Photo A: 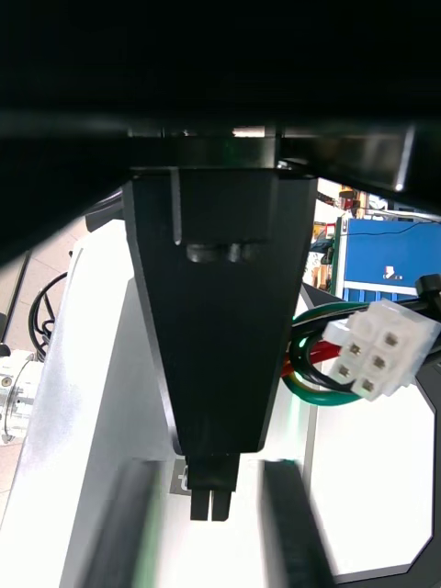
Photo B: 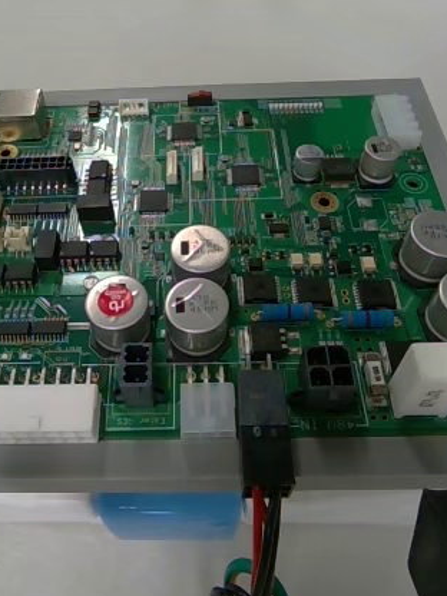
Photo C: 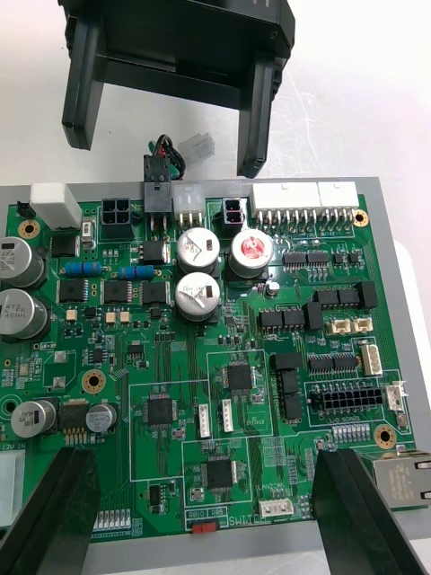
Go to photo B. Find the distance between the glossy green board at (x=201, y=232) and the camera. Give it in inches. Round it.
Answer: 7 inches
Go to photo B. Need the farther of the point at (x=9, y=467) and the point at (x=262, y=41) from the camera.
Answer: the point at (x=262, y=41)
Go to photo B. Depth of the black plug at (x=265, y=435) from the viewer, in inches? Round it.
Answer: 6 inches
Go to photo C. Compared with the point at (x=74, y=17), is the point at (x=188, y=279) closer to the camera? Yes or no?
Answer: yes
